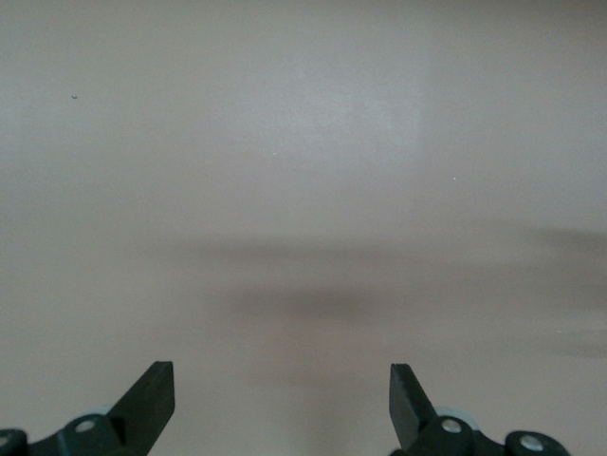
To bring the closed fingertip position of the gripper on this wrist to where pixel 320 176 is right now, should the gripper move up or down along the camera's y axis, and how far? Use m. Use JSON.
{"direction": "up", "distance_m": 0.147}

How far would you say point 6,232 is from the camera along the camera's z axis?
1.924ft

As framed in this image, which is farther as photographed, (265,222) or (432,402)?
(432,402)

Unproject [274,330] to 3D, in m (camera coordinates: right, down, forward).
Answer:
(-0.052, 0.160, 0.603)

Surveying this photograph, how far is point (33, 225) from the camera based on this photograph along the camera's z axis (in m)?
0.584

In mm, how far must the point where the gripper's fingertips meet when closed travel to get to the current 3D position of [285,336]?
454

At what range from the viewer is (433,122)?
543 millimetres

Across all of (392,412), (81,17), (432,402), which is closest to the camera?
(392,412)

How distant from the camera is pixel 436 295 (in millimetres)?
587

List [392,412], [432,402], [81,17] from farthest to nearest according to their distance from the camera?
[432,402], [81,17], [392,412]

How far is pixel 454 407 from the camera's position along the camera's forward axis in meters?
0.618

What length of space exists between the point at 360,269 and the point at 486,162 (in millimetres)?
248

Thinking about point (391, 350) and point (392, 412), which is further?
point (391, 350)

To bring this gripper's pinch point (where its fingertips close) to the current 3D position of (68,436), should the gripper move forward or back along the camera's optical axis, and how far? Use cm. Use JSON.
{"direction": "back", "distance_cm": 6.3}

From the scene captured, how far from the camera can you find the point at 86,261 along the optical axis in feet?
1.941

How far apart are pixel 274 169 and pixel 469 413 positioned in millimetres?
522

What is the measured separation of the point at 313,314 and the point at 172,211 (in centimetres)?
27.8

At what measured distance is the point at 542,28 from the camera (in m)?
0.517

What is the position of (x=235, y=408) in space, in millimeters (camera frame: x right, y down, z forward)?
(-121, 301, 627)

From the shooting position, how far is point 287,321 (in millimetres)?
600

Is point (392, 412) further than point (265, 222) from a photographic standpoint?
No

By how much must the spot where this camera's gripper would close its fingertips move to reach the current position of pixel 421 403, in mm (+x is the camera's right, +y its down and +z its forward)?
(47, -8, -47)

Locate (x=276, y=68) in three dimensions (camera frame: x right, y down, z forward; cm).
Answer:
(-4.4, -23.8, 53.6)

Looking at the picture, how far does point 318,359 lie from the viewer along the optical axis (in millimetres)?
609

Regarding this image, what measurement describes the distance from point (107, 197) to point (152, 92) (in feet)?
0.577

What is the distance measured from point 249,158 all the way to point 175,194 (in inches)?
5.08

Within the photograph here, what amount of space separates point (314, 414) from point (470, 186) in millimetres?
453
